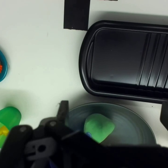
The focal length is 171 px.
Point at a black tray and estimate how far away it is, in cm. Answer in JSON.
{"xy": [117, 56], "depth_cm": 35.4}
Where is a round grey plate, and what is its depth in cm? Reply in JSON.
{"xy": [131, 127], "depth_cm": 41.0}
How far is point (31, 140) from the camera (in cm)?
10.5
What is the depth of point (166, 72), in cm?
35.3
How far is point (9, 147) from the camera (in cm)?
9.2
